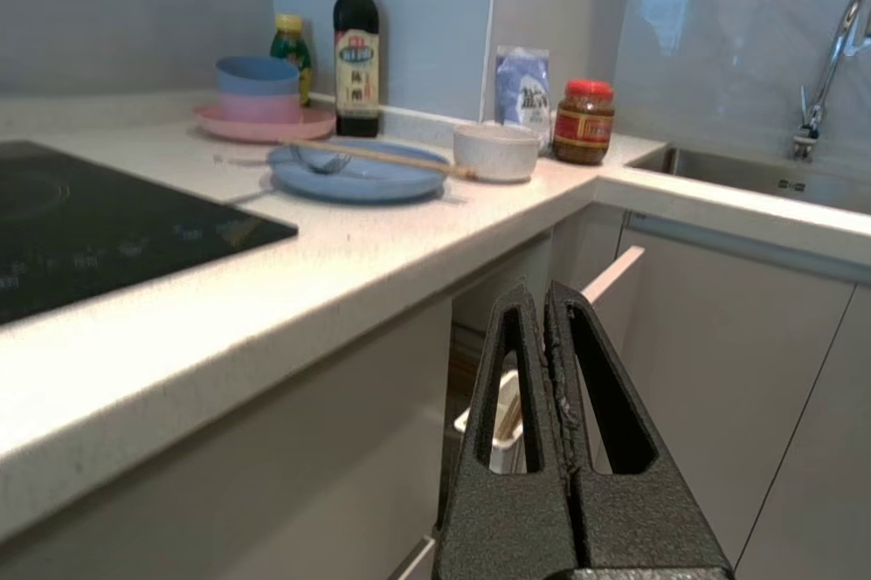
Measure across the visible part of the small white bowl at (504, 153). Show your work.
True size: about 10.4 cm
Endpoints: (454, 153), (537, 153)
Size in the image = 537 - 454 = 83 px
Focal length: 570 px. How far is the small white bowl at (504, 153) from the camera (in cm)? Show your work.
Depth = focal length * true size / size in the image = 570 * 10.4 / 83 = 71.4 cm
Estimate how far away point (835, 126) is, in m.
1.148
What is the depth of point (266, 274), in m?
0.399
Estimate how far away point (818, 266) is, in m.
0.745
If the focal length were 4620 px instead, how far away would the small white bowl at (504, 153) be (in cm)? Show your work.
Depth = focal length * true size / size in the image = 4620 * 10.4 / 83 = 578.9 cm
